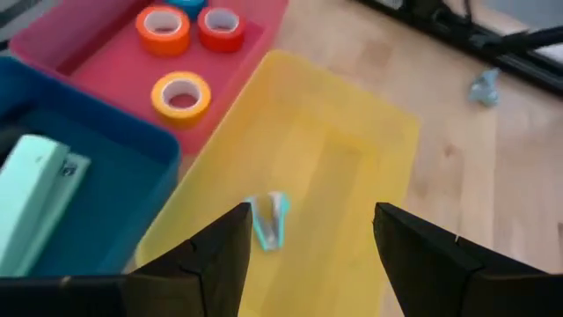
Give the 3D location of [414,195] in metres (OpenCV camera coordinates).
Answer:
(0.159, 0.041, 0.345)

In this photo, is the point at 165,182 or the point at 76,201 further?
the point at 76,201

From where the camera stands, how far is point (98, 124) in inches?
10.94

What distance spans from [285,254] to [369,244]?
0.093 m

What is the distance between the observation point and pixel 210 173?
283 mm

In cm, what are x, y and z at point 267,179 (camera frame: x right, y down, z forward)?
(-1.7, 1.9, 31.3)

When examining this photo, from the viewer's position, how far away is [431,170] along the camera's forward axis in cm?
36.7

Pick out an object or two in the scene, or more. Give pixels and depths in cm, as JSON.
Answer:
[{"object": "pale teal-and-grey staple remover", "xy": [270, 219], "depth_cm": 29.2}, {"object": "blue bin", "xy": [132, 151], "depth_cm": 29.3}, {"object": "pink-red bin", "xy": [97, 53], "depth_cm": 33.3}, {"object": "translucent yellow bin", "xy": [369, 132], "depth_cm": 34.4}, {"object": "mint-green stapler", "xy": [36, 198], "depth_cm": 22.1}]

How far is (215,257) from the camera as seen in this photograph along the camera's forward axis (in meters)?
0.067

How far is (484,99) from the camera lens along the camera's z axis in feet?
1.433

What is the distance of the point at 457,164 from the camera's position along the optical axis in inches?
14.96

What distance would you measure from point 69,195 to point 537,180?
57.0 centimetres

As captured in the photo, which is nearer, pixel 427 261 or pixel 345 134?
pixel 427 261

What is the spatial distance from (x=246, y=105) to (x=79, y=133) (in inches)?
6.83

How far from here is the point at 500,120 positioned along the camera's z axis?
43.4cm

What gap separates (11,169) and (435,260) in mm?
284

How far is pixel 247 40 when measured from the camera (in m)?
0.392

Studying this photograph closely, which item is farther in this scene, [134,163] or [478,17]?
[478,17]
